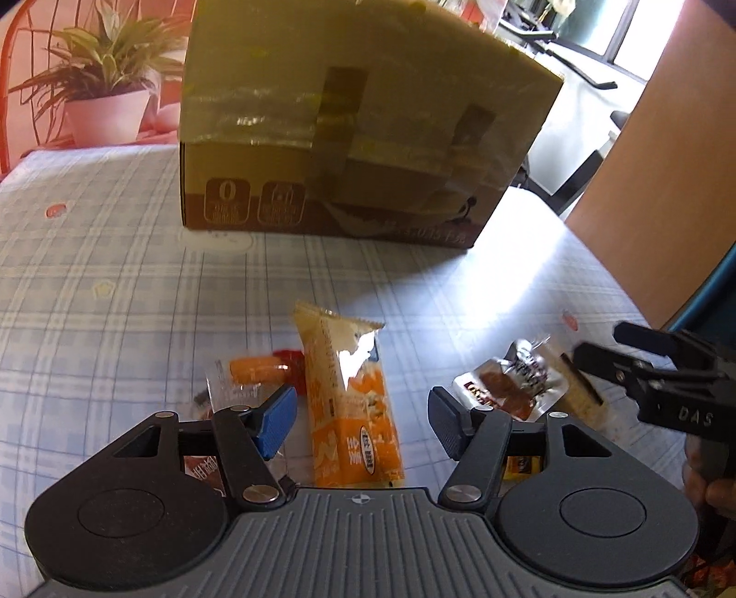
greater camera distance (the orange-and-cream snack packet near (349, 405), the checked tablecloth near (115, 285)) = The checked tablecloth.
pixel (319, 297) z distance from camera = 25.4 cm.
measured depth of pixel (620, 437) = 23.4 cm.
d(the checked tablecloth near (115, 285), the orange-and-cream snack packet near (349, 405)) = 19.3 cm.
